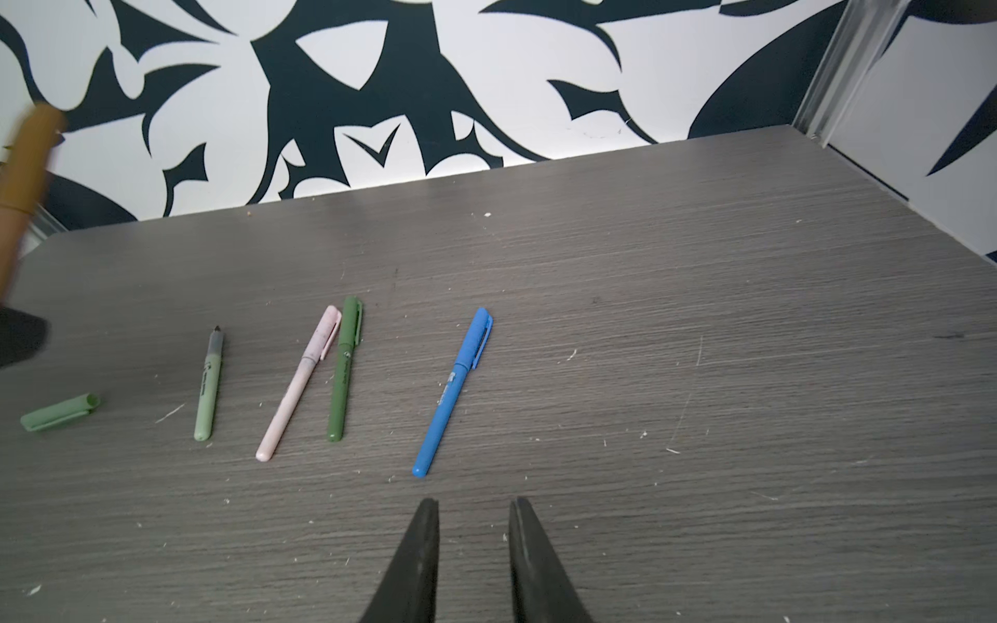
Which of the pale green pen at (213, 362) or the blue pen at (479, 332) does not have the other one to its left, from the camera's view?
the pale green pen
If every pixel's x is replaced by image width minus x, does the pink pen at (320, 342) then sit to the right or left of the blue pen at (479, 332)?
right
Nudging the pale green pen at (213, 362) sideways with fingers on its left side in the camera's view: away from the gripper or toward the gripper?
toward the gripper
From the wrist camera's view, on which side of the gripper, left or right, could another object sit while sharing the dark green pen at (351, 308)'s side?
left
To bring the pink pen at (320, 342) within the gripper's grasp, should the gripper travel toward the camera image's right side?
no
